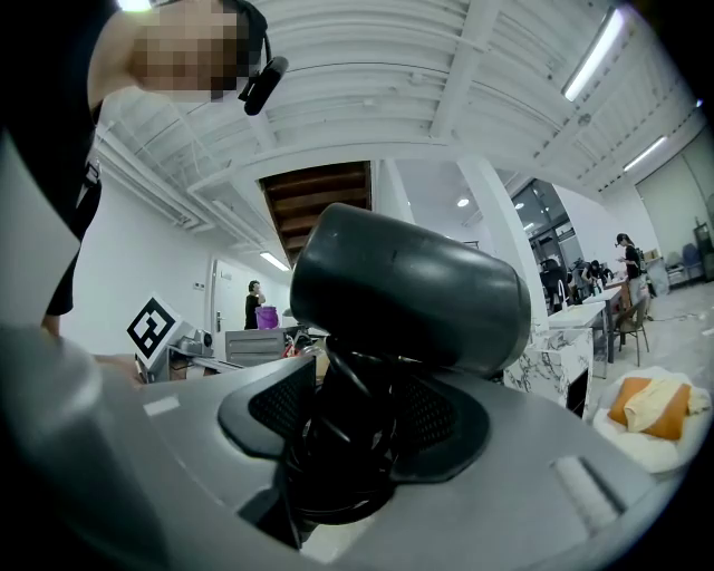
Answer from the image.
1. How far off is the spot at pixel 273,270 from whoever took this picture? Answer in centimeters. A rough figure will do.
386
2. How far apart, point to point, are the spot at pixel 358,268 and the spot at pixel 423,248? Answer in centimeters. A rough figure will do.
3
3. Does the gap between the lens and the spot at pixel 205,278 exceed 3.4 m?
No
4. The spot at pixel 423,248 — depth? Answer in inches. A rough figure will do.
3
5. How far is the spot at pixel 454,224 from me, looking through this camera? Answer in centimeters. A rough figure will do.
578
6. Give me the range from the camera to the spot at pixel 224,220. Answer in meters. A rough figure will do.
1.86
